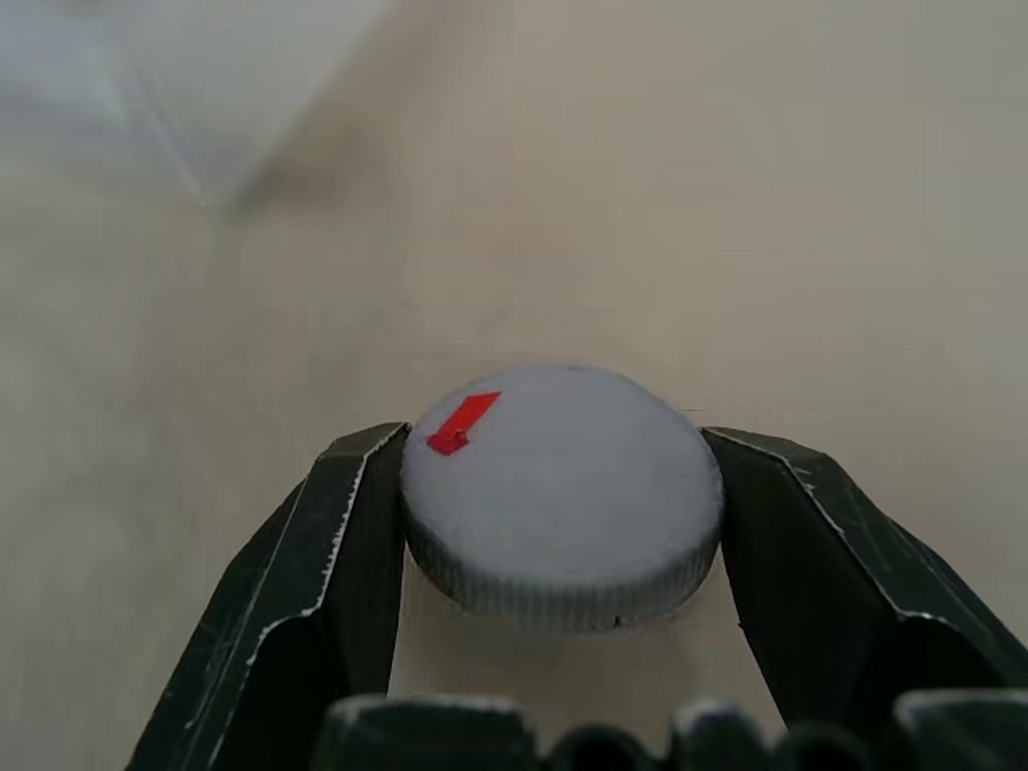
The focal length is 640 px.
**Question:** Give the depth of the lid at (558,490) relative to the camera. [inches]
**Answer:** 3in.

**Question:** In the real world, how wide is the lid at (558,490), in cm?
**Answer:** 4cm.

